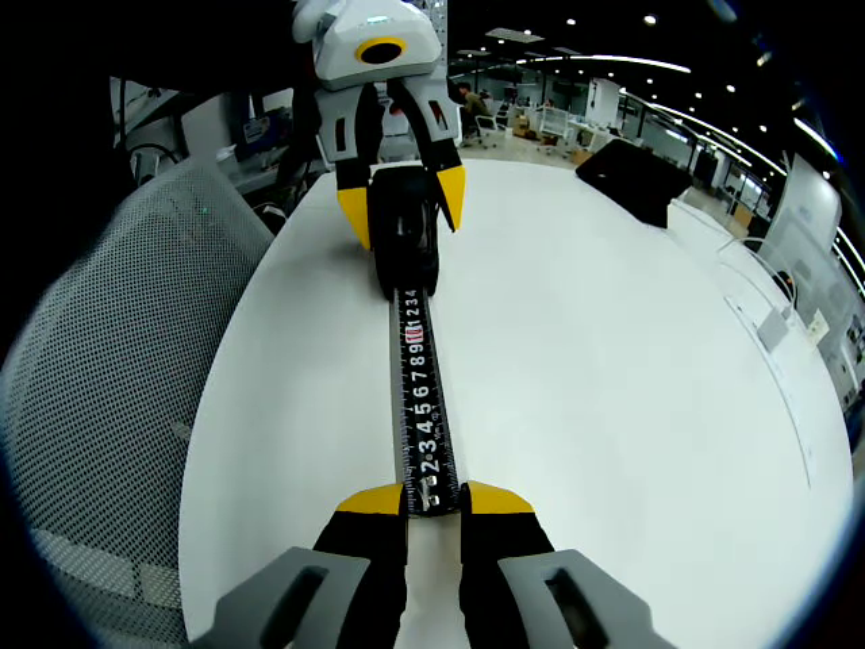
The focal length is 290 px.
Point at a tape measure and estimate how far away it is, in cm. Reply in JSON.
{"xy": [430, 480], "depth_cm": 11.4}
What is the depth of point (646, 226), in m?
0.338
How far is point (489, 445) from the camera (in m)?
0.138
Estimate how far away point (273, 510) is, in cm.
11.1
